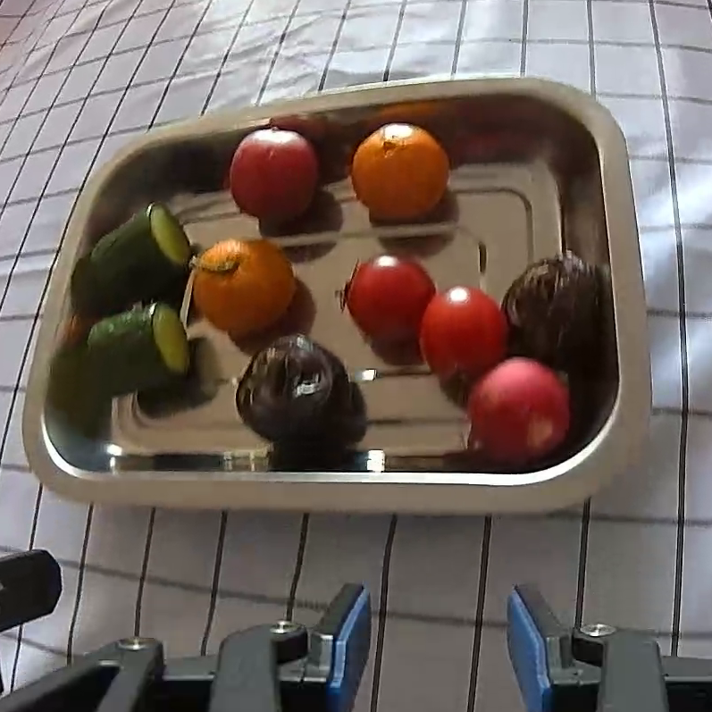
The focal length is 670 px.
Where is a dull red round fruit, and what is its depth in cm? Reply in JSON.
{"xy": [517, 410], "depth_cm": 22.2}
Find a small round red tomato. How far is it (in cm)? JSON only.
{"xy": [389, 293], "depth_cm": 24.8}
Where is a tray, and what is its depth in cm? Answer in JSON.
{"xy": [538, 152], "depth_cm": 27.2}
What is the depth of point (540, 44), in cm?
30.6
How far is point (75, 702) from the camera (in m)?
0.073
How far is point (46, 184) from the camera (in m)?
0.341
